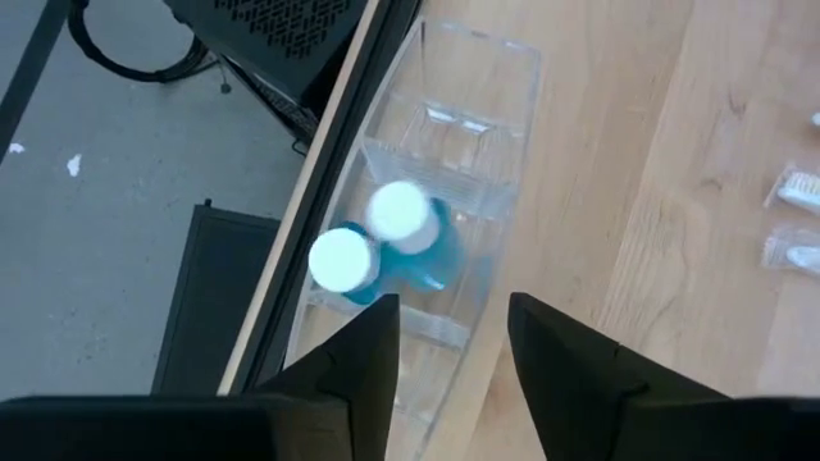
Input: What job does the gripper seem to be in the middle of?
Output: Sorting small items into an organizer
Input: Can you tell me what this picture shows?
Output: A black two-fingered gripper is over a wooden table beside a clear divided organizer holding white-capped bottles of blue liquid, with small wrapped items off to the right and a grey floor with black equipment to the left.
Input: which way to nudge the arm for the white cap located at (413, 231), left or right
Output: To center on the white cap located at (413, 231), the arm must translate left.
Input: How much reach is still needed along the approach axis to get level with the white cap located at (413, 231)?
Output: The forward offset of the white cap located at (413, 231) from the gripper's fingertips along the tool axis is 41 millimeters.
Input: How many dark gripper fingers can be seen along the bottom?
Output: There are two gripper fingers.
